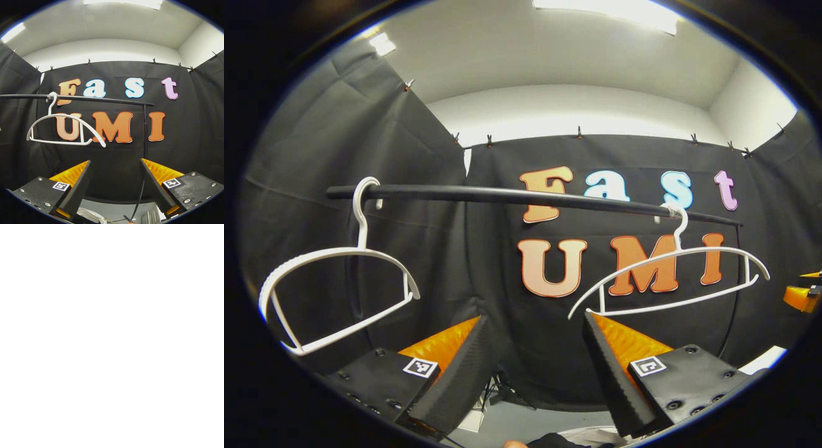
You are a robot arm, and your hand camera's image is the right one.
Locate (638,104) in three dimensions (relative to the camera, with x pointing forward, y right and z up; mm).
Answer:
(1939, 1564, 1906)

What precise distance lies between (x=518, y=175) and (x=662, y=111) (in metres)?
2.532

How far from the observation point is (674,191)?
0.832 m

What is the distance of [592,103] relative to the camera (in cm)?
210.4

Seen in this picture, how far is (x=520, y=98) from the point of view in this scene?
7.632ft

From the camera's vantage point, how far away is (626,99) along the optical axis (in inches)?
78.57

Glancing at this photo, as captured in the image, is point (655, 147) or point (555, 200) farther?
point (655, 147)

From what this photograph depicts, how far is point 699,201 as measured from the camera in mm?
713

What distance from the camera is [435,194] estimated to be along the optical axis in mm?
199

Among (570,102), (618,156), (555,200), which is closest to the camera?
(555,200)

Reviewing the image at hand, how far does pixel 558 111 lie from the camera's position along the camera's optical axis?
86.05 inches

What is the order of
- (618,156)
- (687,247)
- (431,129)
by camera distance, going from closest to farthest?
(687,247) < (431,129) < (618,156)

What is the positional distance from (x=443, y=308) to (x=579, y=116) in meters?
2.611

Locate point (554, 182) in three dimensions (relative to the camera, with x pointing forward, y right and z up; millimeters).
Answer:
(1053, 169, 257)

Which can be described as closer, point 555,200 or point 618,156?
point 555,200

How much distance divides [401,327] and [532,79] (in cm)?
338.0

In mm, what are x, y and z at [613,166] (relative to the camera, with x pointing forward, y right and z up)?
(1026, 520, 383)

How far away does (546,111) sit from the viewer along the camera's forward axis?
221.8cm

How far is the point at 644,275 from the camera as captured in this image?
756 millimetres

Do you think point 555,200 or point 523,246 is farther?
point 523,246

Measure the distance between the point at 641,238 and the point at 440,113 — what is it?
331.1cm

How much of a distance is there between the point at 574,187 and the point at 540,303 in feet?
2.281

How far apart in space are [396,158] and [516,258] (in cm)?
74.5
